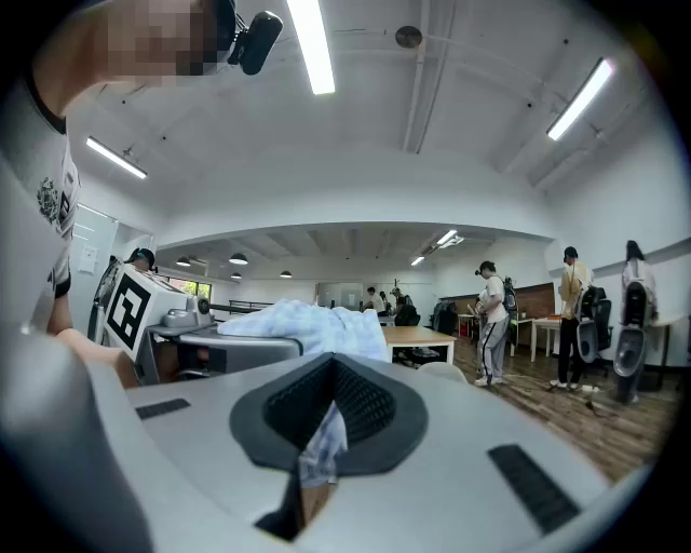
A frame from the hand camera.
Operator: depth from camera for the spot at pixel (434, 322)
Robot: I'd estimate 211.3 centimetres.
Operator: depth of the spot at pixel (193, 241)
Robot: 228.4 centimetres, roughly.
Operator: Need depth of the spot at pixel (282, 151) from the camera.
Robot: Roughly 215.9 centimetres from the viewpoint.
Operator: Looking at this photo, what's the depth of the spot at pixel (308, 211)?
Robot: Roughly 194.4 centimetres.
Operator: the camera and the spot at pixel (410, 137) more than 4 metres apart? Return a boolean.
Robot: False
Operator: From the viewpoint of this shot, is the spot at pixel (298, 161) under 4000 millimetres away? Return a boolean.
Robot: True
